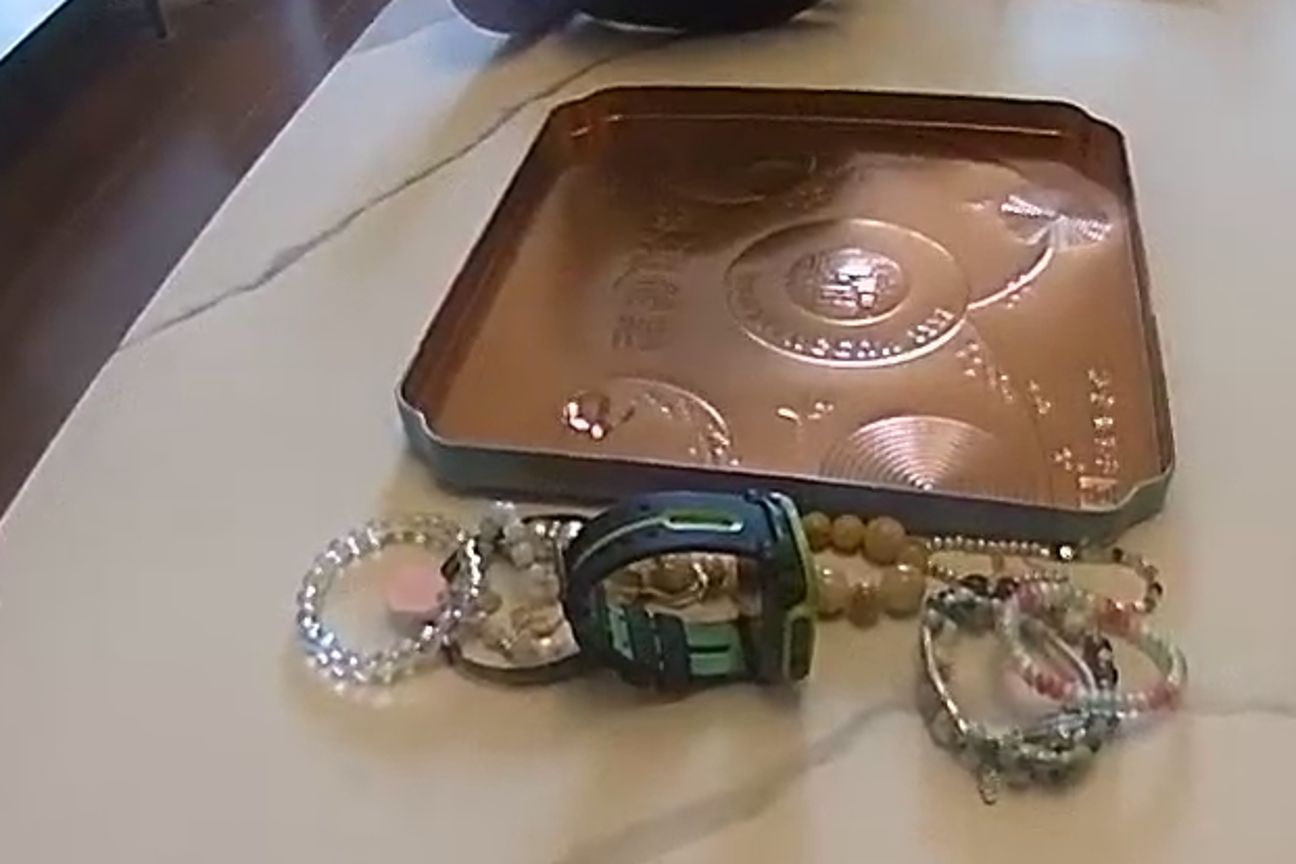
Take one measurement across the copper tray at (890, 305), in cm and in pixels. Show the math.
Actual span ≈ 26.4 cm
Opposite edges: (453, 284), (1153, 328)
Apparent span = √((1153 − 453)² + (328 − 284)²) = 701 px
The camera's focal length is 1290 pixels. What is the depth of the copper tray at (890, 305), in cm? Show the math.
Depth = focal length × actual span / apparent span = 1290 × 26.4 / 701 = 48.6 cm
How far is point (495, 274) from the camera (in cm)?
49.1
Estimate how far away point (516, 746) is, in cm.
34.9
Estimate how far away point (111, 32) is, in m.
1.741
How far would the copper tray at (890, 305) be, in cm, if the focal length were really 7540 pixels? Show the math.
Depth = focal length × actual span / apparent span = 7540 × 26.4 / 701 = 284.0 cm
